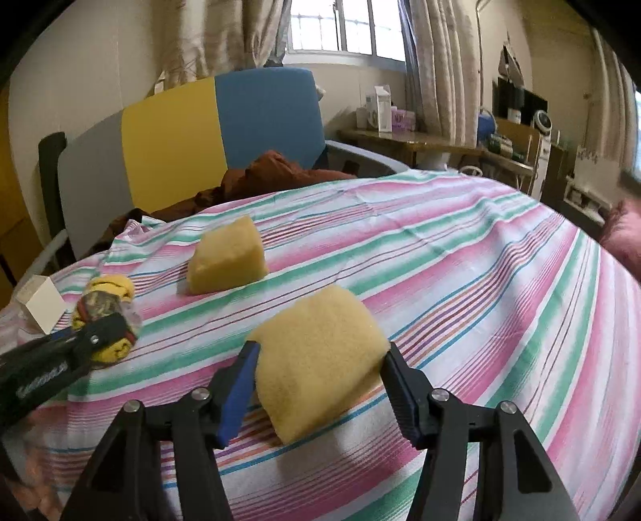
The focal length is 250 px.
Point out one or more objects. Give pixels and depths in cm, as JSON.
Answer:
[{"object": "striped sheet", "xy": [461, 257], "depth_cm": 22.1}]

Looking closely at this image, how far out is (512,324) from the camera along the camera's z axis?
14.4 centimetres

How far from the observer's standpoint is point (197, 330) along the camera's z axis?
0.17 metres

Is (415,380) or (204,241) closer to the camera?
(415,380)

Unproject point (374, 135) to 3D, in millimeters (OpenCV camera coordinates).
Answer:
(231, -597, 871)

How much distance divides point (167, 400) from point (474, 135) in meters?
1.75

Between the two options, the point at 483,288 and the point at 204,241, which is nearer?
the point at 483,288

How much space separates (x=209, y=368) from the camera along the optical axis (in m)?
0.14

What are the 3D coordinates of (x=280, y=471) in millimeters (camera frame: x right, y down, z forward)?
(-18, 91, 91)

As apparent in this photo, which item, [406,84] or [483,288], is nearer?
[483,288]

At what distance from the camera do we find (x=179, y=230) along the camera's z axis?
28.3cm

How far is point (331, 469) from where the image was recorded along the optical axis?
91 mm

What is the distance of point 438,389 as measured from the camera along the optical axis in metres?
0.07

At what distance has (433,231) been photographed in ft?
0.86

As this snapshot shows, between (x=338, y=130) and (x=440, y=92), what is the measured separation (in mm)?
615

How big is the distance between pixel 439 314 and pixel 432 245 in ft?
0.33

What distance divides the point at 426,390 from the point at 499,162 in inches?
64.94

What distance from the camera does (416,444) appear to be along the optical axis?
0.06 m
